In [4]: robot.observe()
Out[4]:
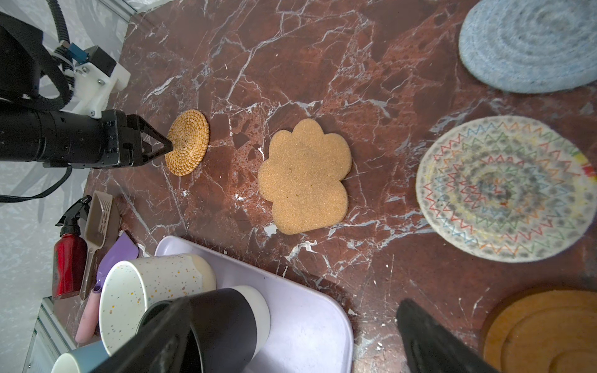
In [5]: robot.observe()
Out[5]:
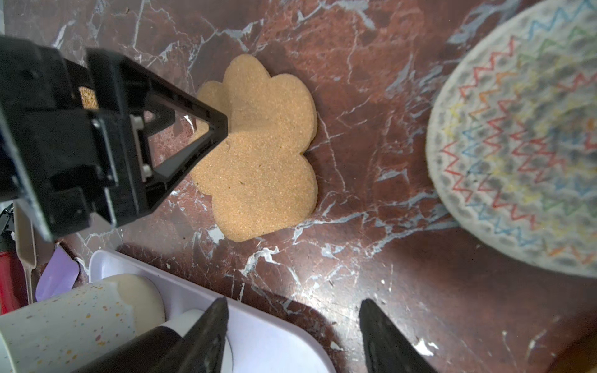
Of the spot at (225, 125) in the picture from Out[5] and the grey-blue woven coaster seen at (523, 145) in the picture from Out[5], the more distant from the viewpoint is the spot at (225, 125) in the picture from Out[5].
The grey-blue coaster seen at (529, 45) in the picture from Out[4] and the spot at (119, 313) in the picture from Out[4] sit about 0.462 metres from each other.
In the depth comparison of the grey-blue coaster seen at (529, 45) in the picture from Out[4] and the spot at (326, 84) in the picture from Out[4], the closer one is the grey-blue coaster seen at (529, 45) in the picture from Out[4].
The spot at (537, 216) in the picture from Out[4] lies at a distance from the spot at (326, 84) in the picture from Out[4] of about 0.216 metres.
